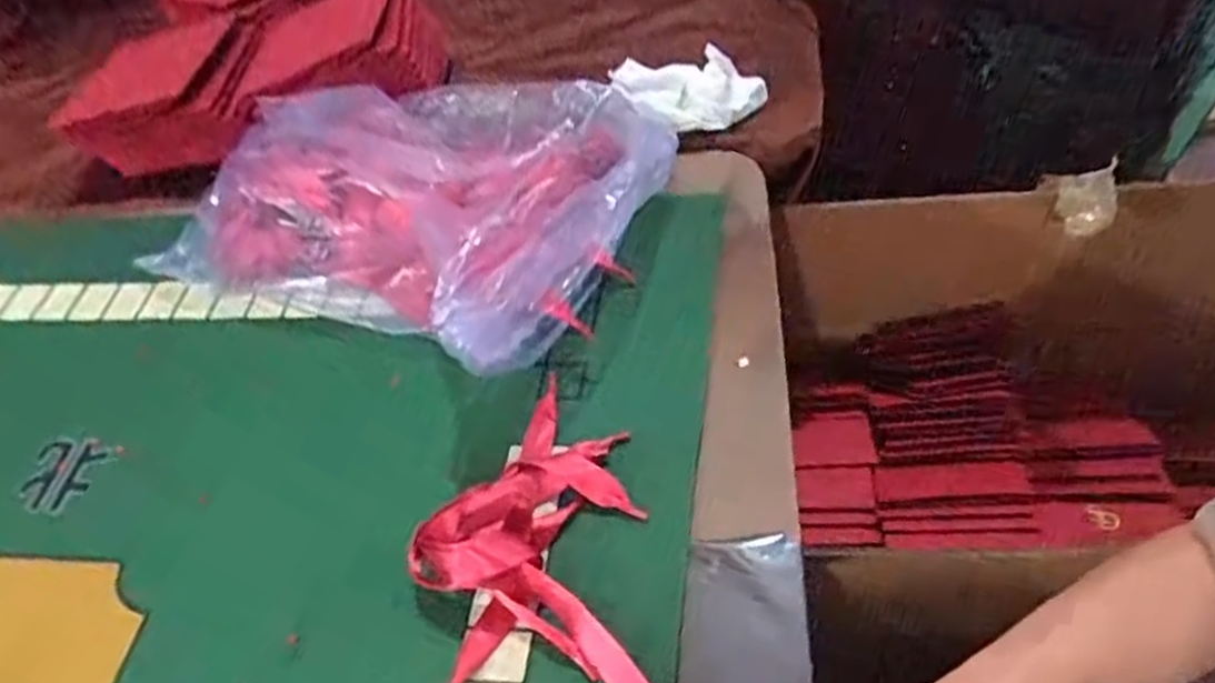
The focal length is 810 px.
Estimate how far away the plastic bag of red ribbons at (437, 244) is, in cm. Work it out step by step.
Edge pixels: (137, 264), (674, 136)
Real size ~ 41.3 cm
Size in the image = sqrt((674 - 137)**2 + (264 - 136)**2) = 552 px
Distance = focal length * real size / size in the image = 810 * 41.3 / 552 = 60.6 cm
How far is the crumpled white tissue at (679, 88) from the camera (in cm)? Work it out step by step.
Edge pixels: (610, 72), (768, 98)
Real size ~ 13.6 cm
Size in the image = sqrt((768 - 610)**2 + (98 - 72)**2) = 160 px
Distance = focal length * real size / size in the image = 810 * 13.6 / 160 = 68.8 cm
